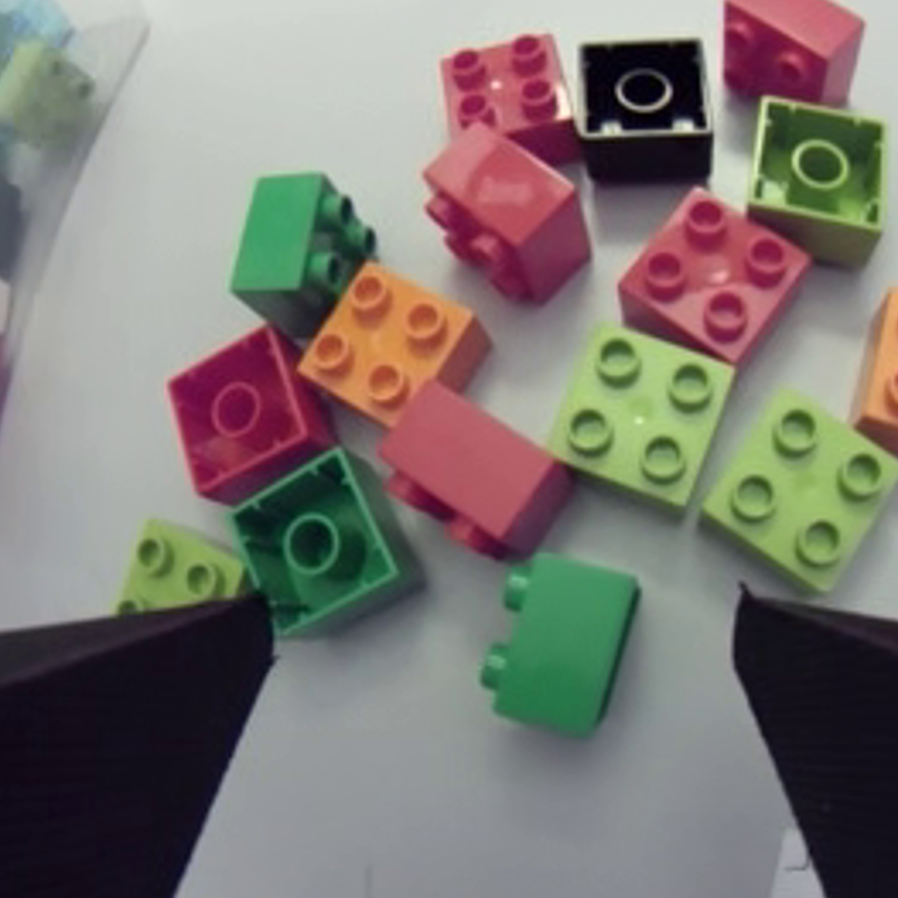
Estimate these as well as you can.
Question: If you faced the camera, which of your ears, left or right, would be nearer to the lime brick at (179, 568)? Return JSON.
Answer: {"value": "right"}

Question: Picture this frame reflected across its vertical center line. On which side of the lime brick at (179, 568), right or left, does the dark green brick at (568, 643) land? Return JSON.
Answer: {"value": "left"}

